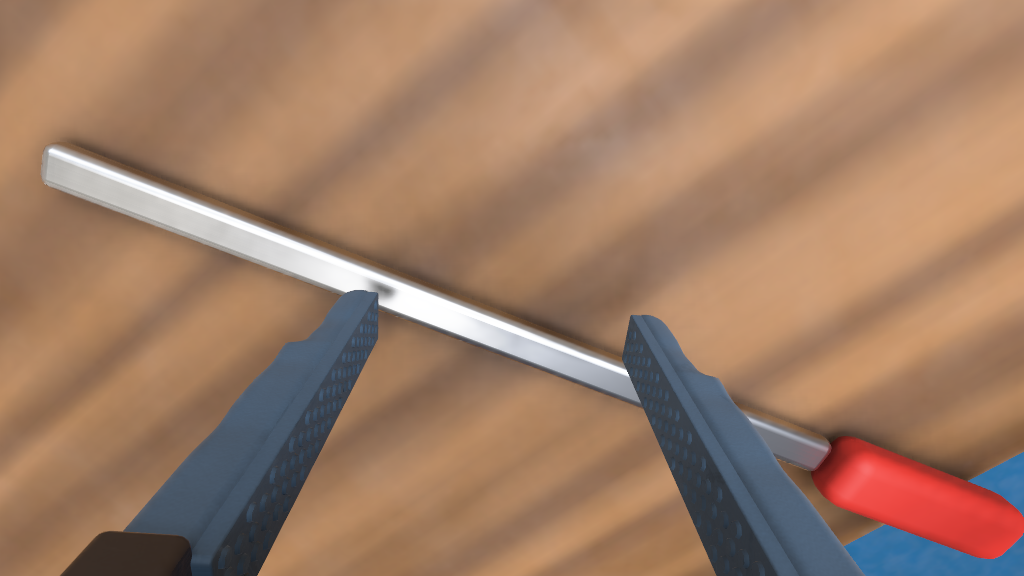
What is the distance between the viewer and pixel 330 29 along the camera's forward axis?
161 millimetres

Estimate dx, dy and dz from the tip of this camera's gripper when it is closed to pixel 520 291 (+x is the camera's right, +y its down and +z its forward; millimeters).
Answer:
(6, -11, 26)

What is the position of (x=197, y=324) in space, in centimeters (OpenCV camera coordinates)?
(-12.1, 1.4, 19.7)

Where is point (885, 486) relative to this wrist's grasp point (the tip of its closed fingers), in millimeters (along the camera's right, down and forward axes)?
(150, 66, 33)

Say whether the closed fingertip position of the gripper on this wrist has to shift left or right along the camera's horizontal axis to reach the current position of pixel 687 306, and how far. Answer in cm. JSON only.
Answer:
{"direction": "right", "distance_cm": 7.0}

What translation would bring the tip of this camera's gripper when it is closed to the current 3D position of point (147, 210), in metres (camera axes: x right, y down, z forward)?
(-0.119, -0.038, 0.003)

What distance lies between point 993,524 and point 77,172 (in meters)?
0.366

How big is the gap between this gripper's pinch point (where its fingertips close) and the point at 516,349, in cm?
2.6

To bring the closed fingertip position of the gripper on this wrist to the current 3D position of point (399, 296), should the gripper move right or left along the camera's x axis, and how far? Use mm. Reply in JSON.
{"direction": "left", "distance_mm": 37}

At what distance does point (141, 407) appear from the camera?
21.0 centimetres

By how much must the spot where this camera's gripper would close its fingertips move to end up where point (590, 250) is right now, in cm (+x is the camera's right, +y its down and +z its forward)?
(3.2, -2.6, 2.0)

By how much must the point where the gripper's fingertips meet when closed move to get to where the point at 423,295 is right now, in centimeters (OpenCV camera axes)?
(-2.9, -1.0, 1.5)

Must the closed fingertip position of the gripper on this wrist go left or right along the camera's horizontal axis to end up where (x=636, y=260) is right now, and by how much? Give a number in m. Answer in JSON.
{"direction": "right", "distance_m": 0.049}

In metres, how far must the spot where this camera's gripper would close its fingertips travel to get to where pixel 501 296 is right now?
0.028

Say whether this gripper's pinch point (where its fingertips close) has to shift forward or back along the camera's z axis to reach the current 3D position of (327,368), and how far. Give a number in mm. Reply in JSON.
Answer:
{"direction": "back", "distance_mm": 50}

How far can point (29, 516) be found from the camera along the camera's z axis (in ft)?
0.754

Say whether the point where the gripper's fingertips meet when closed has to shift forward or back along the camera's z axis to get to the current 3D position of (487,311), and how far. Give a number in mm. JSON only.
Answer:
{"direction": "forward", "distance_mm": 20}

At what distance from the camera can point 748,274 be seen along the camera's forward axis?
0.630ft
